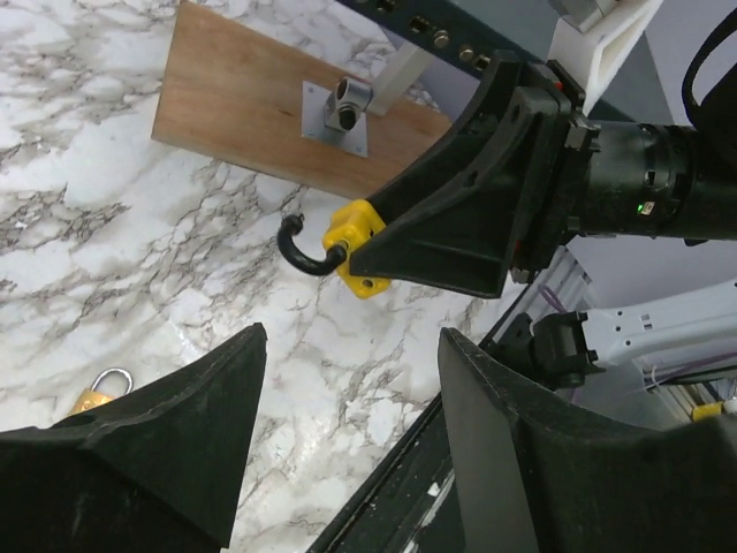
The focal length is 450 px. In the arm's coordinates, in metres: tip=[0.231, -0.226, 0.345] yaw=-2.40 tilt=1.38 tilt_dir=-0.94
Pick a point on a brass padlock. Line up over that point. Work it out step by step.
Brass padlock: at (98, 391)
Spot straight below the gripper: (179, 447)
Gap right in the picture ≈ -0.076 m
Gap up in the picture ≈ 0.040 m
Picture right, in the arm's axes = (cos(yaw), sin(yaw)) = (cos(-2.40), sin(-2.40)) = (-0.737, -0.675)
Picture up, in the arm's axes = (-sin(yaw), cos(yaw)) = (0.675, -0.737)
Move = gap right × picture right + gap up × picture up = -0.076 × (-0.737, -0.675) + 0.040 × (0.675, -0.737) = (0.083, 0.022) m
Target = tip + move = (0.231, -0.226) + (0.083, 0.022) = (0.314, -0.204) m
Length of the move = √(0.083² + 0.022²) = 0.086 m
Lined up before moving (within 0.02 m)? 0.086 ≥ 0.02, so no
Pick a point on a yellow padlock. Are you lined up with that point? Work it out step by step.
Yellow padlock: at (365, 216)
Spot straight below the gripper: (179, 447)
Gap right in the picture ≈ 0.037 m
Gap up in the picture ≈ 0.098 m
Picture right, in the arm's axes = (cos(yaw), sin(yaw)) = (cos(-2.40), sin(-2.40)) = (-0.737, -0.675)
Picture up, in the arm's axes = (-sin(yaw), cos(yaw)) = (0.675, -0.737)
Move = gap right × picture right + gap up × picture up = 0.037 × (-0.737, -0.675) + 0.098 × (0.675, -0.737) = (0.039, -0.097) m
Target = tip + move = (0.231, -0.226) + (0.039, -0.097) = (0.270, -0.323) m
Length of the move = √(0.039² + (-0.097)²) = 0.105 m
Lined up (within 0.02 m)? 0.105 ≥ 0.02, so no
